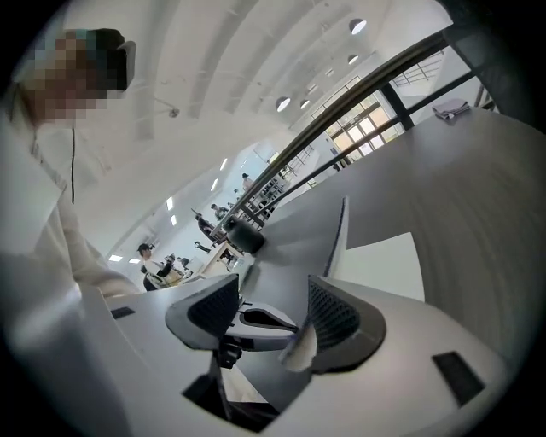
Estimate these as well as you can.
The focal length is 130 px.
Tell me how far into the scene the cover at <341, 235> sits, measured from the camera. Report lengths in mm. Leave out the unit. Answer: 306
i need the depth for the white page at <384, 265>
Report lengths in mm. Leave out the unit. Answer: 171
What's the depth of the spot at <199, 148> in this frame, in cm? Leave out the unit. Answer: 292.4
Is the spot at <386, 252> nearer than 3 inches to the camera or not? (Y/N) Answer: N
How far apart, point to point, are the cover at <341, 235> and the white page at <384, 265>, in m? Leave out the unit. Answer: 0.140
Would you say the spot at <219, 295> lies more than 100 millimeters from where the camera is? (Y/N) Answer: N
